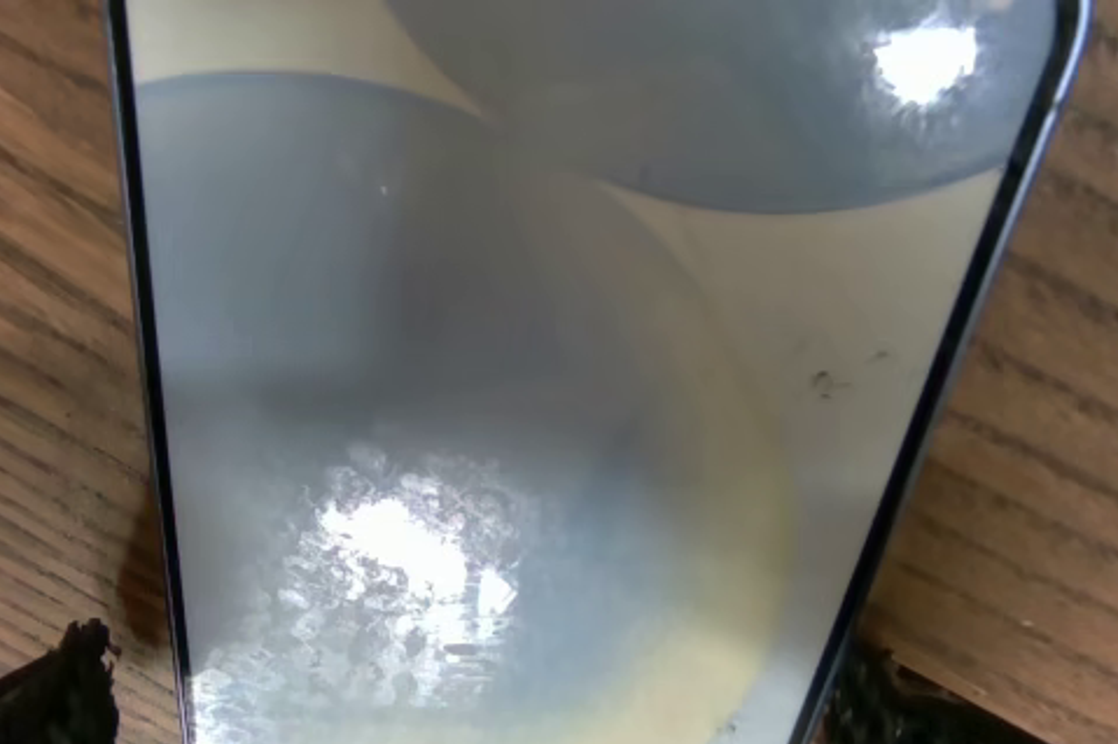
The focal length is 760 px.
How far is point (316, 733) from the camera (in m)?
0.104
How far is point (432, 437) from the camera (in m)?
0.084
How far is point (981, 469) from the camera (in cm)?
8.2
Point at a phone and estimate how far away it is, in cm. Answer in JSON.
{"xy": [566, 246], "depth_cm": 7.4}
